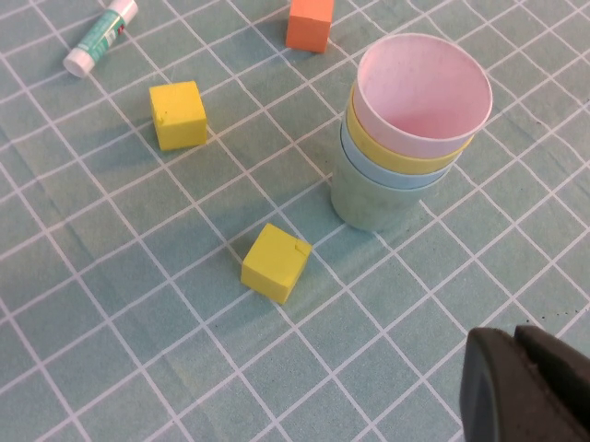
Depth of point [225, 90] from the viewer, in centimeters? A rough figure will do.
approximately 47 cm

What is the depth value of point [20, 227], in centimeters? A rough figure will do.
approximately 40 cm

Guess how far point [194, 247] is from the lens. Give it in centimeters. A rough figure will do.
approximately 40 cm

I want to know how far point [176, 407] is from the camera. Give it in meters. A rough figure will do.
approximately 0.36 m

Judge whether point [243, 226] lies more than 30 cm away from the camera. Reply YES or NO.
YES

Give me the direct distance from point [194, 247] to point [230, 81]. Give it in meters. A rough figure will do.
approximately 0.15 m

